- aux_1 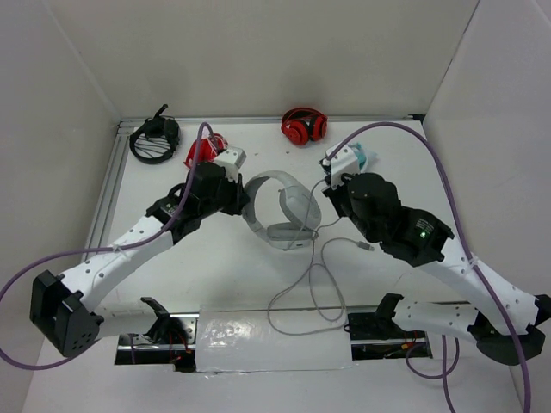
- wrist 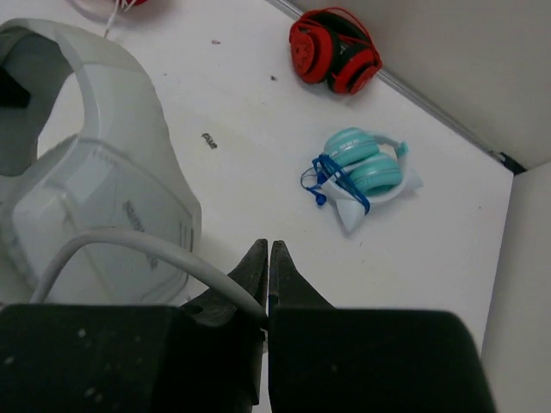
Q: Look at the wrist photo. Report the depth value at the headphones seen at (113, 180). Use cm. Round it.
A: 16cm
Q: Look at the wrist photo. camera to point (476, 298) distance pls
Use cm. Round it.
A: 58cm
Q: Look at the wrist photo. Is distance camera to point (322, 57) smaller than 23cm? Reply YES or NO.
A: NO
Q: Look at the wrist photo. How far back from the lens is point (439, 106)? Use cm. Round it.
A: 70cm
